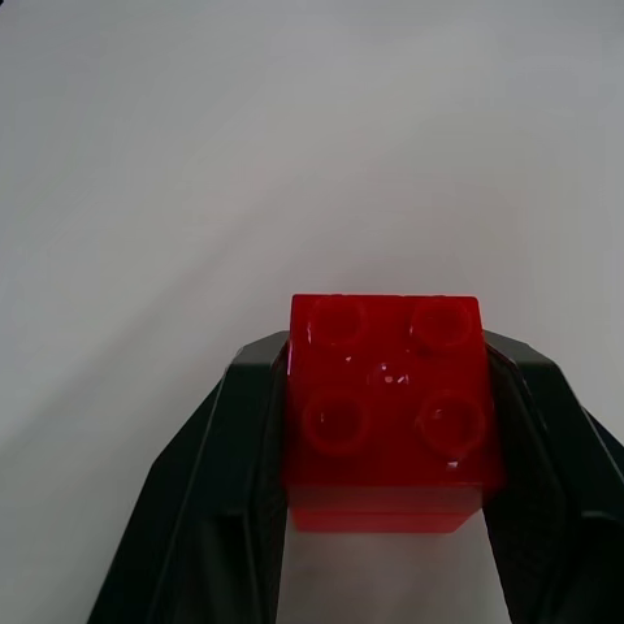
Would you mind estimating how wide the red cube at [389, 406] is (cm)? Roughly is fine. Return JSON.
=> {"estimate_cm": 3}
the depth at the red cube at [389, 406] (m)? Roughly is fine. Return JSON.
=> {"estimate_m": 0.07}
